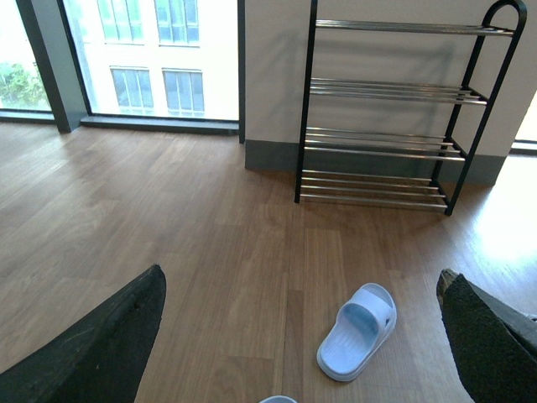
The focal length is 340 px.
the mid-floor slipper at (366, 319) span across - 9.4cm
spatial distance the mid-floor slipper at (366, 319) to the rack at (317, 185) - 62.2cm
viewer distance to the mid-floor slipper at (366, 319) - 65.1cm
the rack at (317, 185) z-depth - 119.8cm
